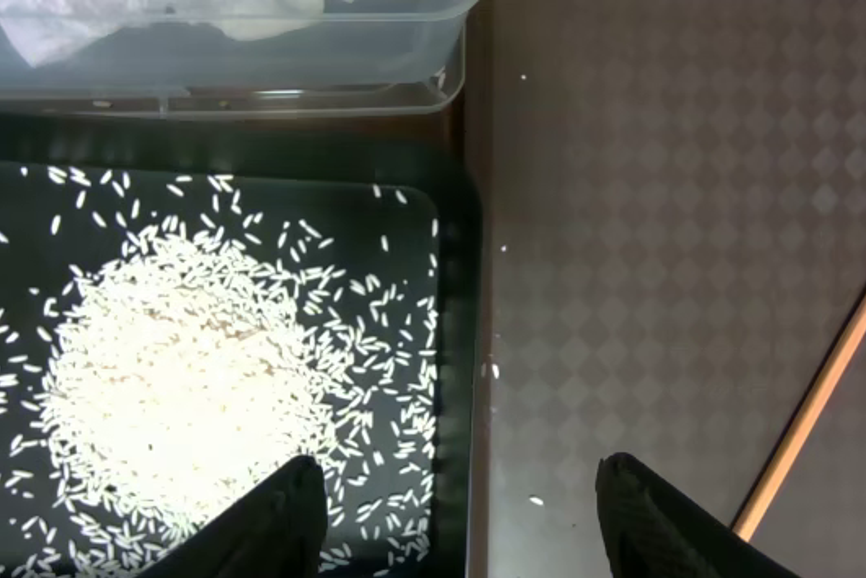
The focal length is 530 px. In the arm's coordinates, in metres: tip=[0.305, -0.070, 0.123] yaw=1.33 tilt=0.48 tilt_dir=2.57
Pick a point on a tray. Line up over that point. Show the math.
Tray: pixel (325, 170)
Spot straight below the gripper: (403, 372)
Gap right in the image ≈ -0.033 m
Gap up in the image ≈ 0.083 m
Image right, in the arm's axes = (cos(yaw), sin(yaw)) = (cos(1.33), sin(1.33)) = (0.238, 0.971)
Image up, in the arm's axes = (-sin(yaw), cos(yaw)) = (-0.971, 0.238)
Move = gap right × image right + gap up × image up = -0.033 × (0.238, 0.971) + 0.083 × (-0.971, 0.238) = (-0.088, -0.012) m
Goal = tip + move = (0.305, -0.070) + (-0.088, -0.012) = (0.217, -0.082) m
Distance to move = √((-0.088)² + (-0.012)²) = 0.089 m
Lined up to begin with (within 0.02 m)? 0.089 ≥ 0.02, so no
